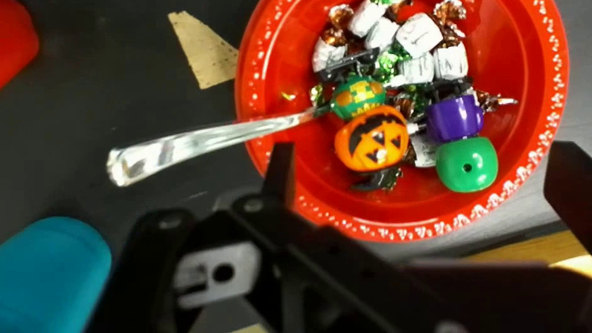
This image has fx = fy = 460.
camera to the shiny utensil handle distance pls
(A) 11.4 centimetres (B) 7.4 centimetres (C) 17.4 centimetres
Answer: C
how wide would u say the green ball located at column 464, row 156 is
(A) 3.3 centimetres (B) 6.1 centimetres
Answer: A
camera to the green ball located at column 464, row 156 distance pls
(A) 25.0 centimetres (B) 13.9 centimetres
Answer: A
